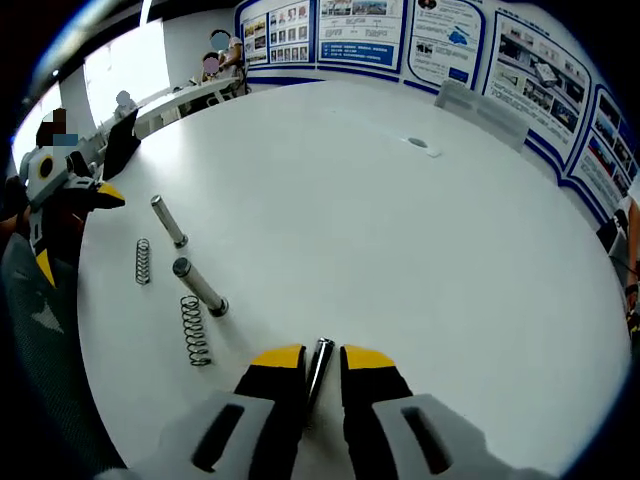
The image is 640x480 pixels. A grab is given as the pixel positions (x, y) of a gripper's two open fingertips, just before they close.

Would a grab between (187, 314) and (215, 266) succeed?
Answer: Yes

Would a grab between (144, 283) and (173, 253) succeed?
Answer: No

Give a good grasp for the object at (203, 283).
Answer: [[185, 308], [220, 271]]

